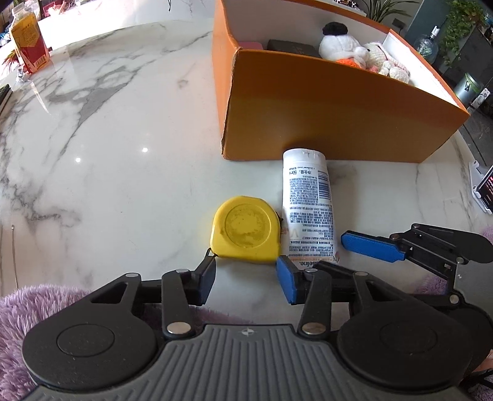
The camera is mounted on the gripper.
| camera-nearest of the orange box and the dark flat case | the orange box |
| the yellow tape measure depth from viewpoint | 17.1 centimeters |
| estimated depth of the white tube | 18.3 centimeters |
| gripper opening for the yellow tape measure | 5.2 centimeters |
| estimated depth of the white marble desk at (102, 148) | 20.5 centimeters |
